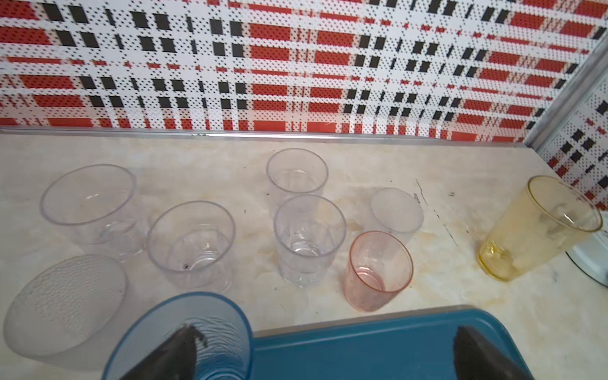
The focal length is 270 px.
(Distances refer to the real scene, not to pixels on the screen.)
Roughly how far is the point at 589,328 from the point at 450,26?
1.647ft

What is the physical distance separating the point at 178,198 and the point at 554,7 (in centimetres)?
73.6

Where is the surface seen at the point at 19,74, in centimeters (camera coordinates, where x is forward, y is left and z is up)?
(46.6, 45.2, 17.4)

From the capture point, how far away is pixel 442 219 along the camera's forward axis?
1.486 feet

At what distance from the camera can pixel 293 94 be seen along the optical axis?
21.97 inches

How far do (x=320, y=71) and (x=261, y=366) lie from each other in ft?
1.523

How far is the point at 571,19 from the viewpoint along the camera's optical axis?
48.2 centimetres

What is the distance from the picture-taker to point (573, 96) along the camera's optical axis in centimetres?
57.3

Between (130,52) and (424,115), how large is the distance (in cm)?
59.3

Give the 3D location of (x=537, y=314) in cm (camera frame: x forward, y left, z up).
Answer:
(35.6, -32.8, -16.4)

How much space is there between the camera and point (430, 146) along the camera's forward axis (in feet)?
1.932

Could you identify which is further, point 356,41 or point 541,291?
point 356,41

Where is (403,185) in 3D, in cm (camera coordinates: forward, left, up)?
(49.9, -19.0, 0.9)

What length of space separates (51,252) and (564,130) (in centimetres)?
100.4

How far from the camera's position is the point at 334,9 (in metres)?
0.449

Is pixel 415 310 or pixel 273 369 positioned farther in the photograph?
pixel 415 310

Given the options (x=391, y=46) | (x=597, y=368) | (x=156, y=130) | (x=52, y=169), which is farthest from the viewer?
(x=156, y=130)

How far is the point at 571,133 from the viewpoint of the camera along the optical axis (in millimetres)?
598

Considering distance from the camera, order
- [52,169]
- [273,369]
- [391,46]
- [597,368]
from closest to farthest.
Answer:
[273,369]
[597,368]
[52,169]
[391,46]

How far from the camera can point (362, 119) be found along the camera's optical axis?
2.022 ft

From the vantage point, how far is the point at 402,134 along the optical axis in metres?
0.641

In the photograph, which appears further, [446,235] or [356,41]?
[356,41]

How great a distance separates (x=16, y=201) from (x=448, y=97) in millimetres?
776
